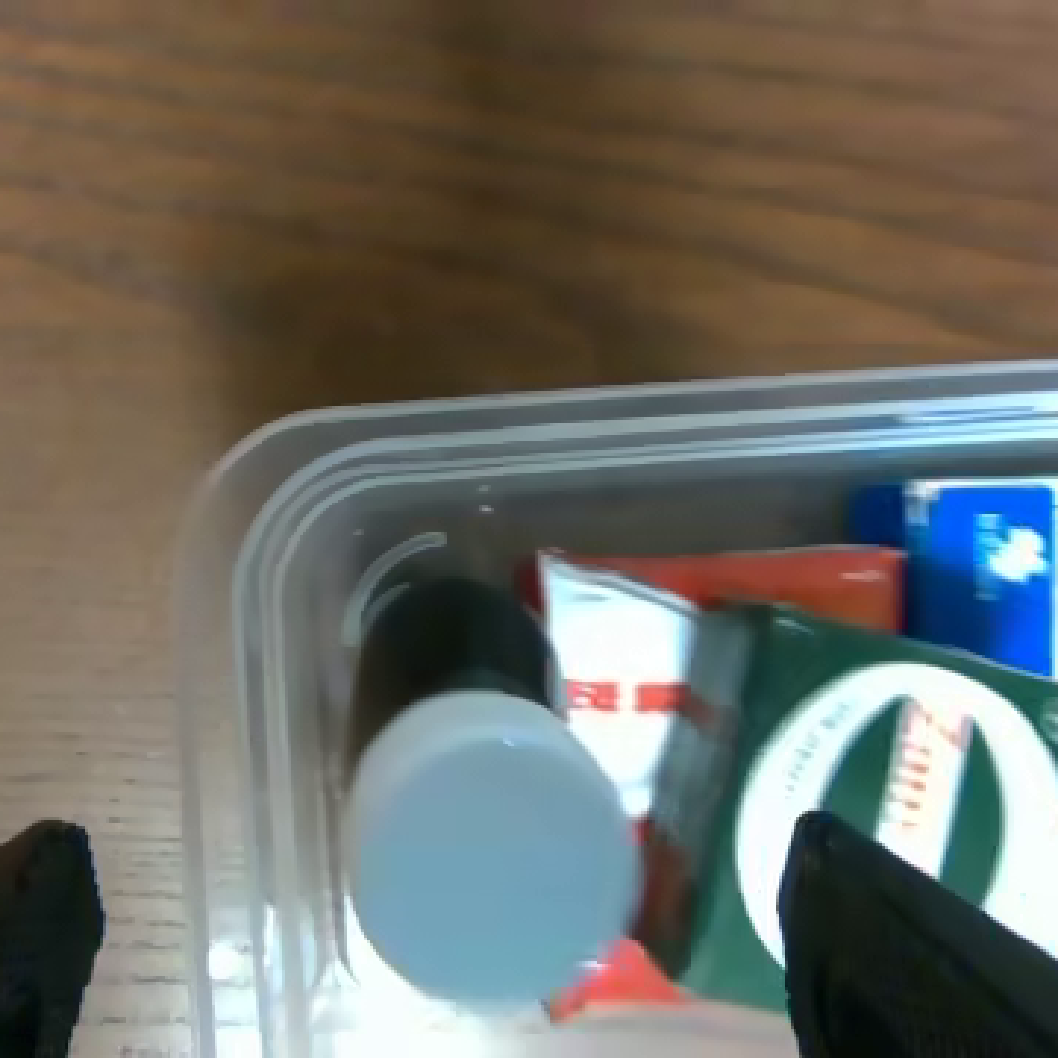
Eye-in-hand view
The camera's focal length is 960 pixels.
(1) What would you say the width of the cap @ (489, 847) is? I need it in centimetres. Leave out the unit.
Solution: 3.1
(2) What's nearer the camera in this picture, the green packet @ (856, 721) or the container @ (686, 468)?
Solution: green packet
(3) The cap @ (489, 847) is how far from the camera? I need it in centimetres. Leave out the unit.
Solution: 9.9
